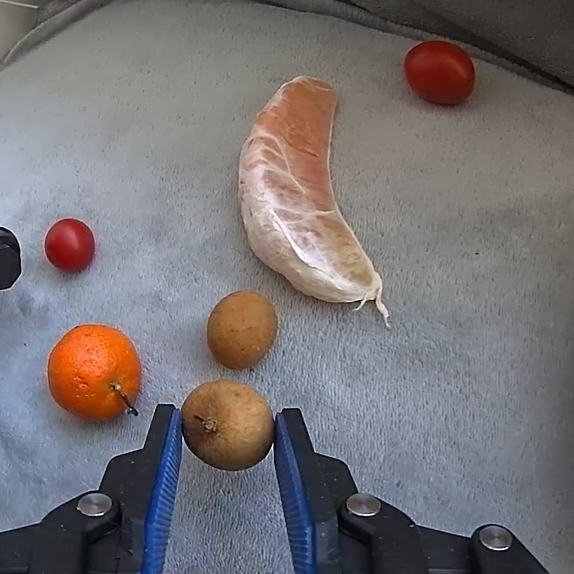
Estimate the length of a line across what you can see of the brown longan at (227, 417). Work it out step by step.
Real span ≈ 2.6 cm
Edges: (222, 378), (234, 471)
Apparent span = sqrt((234 - 222)^2 + (471 - 378)^2) = 94 px
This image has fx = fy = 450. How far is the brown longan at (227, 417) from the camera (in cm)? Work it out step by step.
Depth = focal length * real span / apparent span = 450 * 2.6 / 94 = 12.4 cm
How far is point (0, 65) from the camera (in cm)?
31.2
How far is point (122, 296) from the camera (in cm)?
19.3
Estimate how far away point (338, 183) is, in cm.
17.6
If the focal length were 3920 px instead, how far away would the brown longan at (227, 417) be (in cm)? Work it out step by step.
Depth = focal length * real span / apparent span = 3920 * 2.6 / 94 = 108.4 cm
